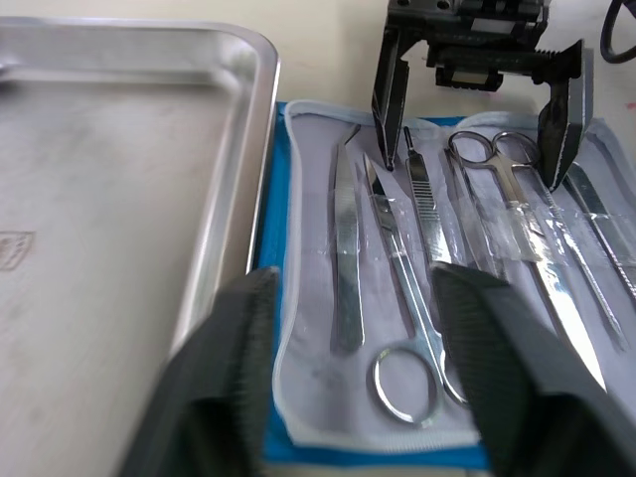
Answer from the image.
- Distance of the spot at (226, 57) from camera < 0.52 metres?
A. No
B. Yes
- B
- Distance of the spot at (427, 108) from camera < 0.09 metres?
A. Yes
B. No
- B
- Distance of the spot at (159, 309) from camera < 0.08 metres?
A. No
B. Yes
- A
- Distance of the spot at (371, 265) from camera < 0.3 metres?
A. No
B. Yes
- B
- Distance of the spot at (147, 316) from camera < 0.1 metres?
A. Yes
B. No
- B
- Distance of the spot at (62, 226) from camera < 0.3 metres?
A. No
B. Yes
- B
